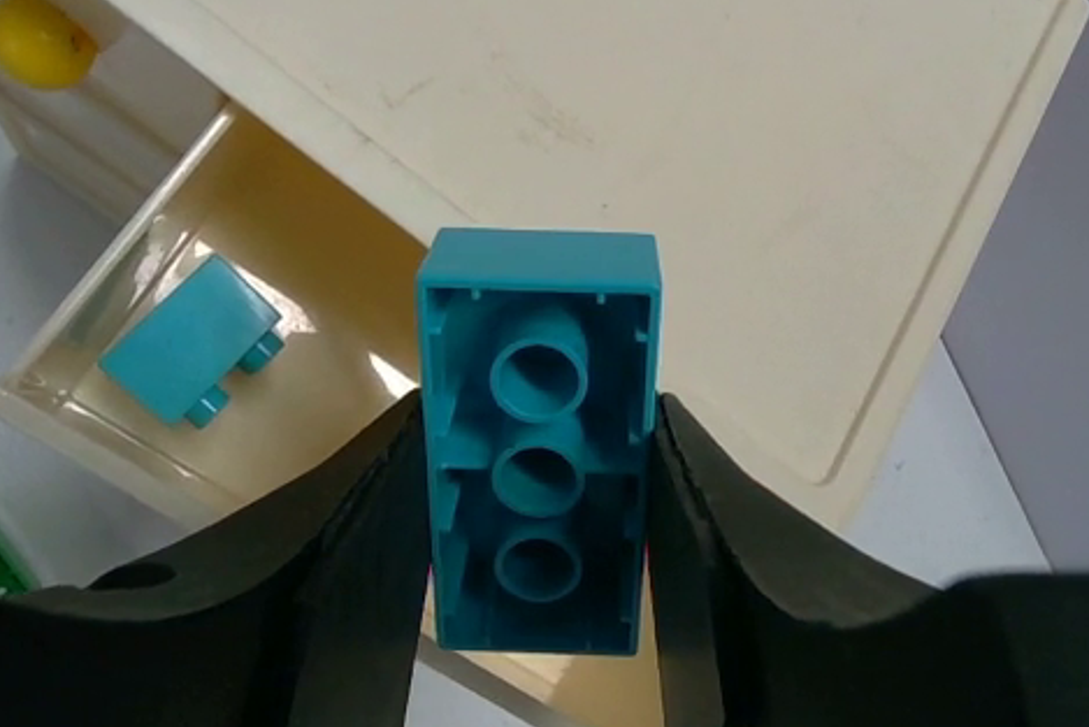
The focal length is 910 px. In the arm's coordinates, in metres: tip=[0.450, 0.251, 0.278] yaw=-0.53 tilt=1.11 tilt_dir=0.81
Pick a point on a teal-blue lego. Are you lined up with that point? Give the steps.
Teal-blue lego: pixel (537, 319)
Where the gripper would land if it went straight down: (542, 412)
Gap right in the image ≈ -0.012 m
Gap up in the image ≈ 0.010 m
Image right, in the arm's axes = (cos(yaw), sin(yaw)) = (cos(-0.53), sin(-0.53)) = (0.863, -0.506)
Image up, in the arm's axes = (-sin(yaw), cos(yaw)) = (0.506, 0.863)
Move = gap right × image right + gap up × image up = -0.012 × (0.863, -0.506) + 0.010 × (0.506, 0.863) = (-0.005, 0.015) m
New position = tip + move = (0.450, 0.251) + (-0.005, 0.015) = (0.445, 0.266) m
Distance to move = √((-0.005)² + 0.015²) = 0.016 m
Lined up (within 0.02 m)? 0.016 < 0.02, so yes
